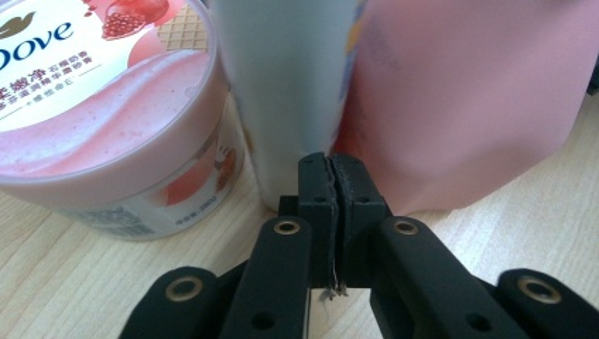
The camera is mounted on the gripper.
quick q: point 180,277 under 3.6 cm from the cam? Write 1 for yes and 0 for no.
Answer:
0
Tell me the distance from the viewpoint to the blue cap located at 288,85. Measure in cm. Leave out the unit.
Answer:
8.9
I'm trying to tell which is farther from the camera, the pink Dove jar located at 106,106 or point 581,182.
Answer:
point 581,182
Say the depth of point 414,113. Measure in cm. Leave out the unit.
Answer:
10.6
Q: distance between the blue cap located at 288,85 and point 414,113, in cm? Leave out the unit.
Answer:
4.7
